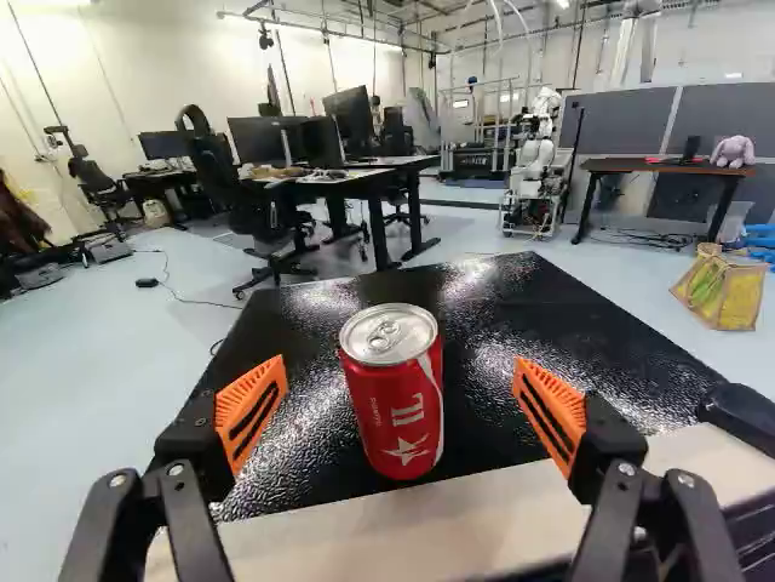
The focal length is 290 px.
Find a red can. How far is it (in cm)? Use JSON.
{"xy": [394, 401], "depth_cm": 15.3}
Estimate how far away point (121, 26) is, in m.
3.703
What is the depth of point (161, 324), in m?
1.930
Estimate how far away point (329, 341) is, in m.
0.345
